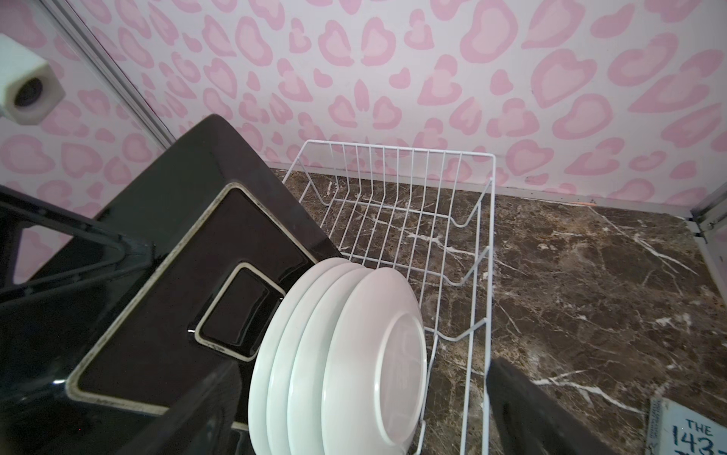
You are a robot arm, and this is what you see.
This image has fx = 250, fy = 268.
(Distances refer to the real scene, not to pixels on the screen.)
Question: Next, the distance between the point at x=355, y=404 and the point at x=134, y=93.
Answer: The direct distance between the point at x=355, y=404 and the point at x=134, y=93 works out to 82.6 cm.

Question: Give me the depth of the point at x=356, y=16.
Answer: From the look of it, the point at x=356, y=16 is 38.1 cm from the camera.

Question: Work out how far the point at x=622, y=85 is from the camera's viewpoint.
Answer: The camera is separated from the point at x=622, y=85 by 34.7 cm.

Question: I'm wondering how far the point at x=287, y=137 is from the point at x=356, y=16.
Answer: Between the point at x=356, y=16 and the point at x=287, y=137, the distance is 29.2 cm.

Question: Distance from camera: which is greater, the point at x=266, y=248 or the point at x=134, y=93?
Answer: Between the point at x=266, y=248 and the point at x=134, y=93, the object deeper in the scene is the point at x=134, y=93.

